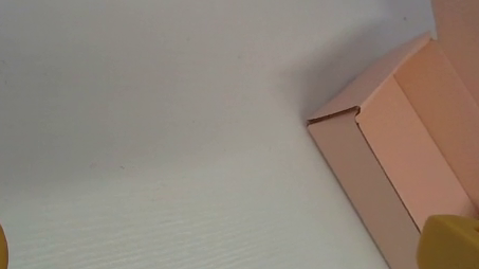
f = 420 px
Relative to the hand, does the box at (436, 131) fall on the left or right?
right
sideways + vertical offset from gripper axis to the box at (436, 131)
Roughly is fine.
right by 15 centimetres, then down by 8 centimetres
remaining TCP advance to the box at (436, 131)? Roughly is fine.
17 centimetres
